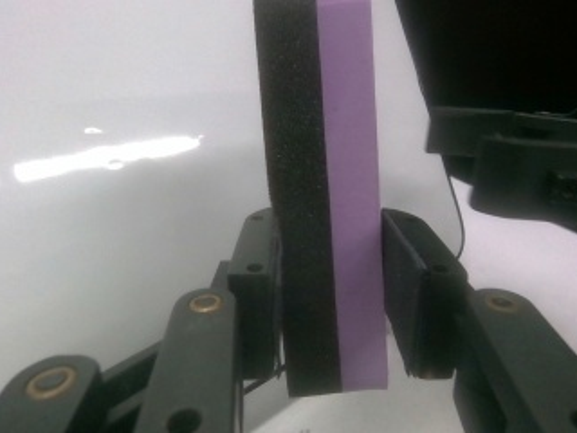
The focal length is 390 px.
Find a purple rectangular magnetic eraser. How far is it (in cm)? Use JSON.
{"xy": [345, 36], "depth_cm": 8.2}
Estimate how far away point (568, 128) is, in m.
0.168
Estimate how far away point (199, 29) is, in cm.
19.9
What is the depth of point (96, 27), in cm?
16.7
